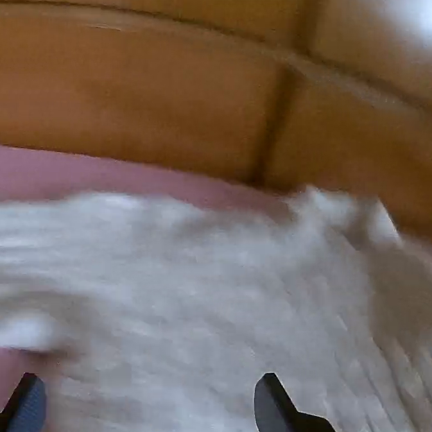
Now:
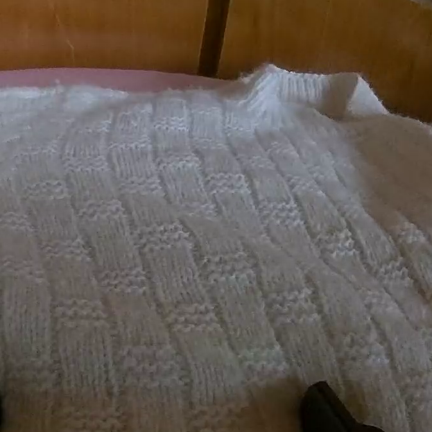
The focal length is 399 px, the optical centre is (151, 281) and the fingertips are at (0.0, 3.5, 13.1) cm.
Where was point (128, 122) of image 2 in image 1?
[210, 242]
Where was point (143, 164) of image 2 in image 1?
[224, 284]
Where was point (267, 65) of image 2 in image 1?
[310, 190]
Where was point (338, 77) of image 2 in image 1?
[365, 207]
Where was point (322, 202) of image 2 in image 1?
[342, 322]
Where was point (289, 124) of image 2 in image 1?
[323, 252]
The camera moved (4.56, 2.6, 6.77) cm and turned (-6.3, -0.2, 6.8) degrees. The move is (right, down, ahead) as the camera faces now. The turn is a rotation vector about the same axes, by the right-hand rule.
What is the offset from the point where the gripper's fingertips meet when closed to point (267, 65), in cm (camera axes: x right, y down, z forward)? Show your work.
In image 1: (310, 190)
Lens distortion: too large to triangulate
Estimated depth ~ 25.4 cm
Right of the camera ~ 8.6 cm
Down from the camera ~ -15.9 cm
Offset = (right, down, depth) - fingertips = (8.6, -15.9, 25.4) - (0.0, 3.5, 13.1) = (8.6, -19.4, 12.3) cm
Between the fingers? no
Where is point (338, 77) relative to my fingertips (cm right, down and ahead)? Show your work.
In image 1: (365, 207)
Lens distortion: too large to triangulate
Estimated depth ~ 24.7 cm
Right of the camera ~ 14.1 cm
Down from the camera ~ -15.3 cm
Offset = (right, down, depth) - fingertips = (14.1, -15.3, 24.7) - (0.0, 3.5, 13.1) = (14.1, -18.8, 11.6) cm
Between the fingers? no
